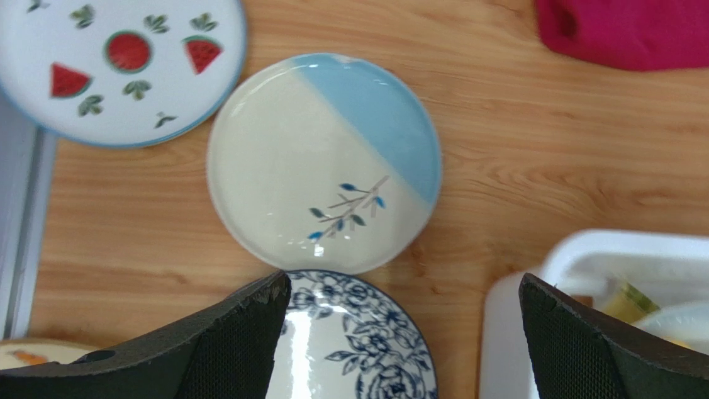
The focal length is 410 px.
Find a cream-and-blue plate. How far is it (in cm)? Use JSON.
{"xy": [324, 160], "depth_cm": 37.6}
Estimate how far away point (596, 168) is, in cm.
42.2
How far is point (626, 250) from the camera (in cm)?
23.6
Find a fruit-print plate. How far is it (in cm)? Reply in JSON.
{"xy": [121, 67], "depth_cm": 36.1}
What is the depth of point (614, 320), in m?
0.099
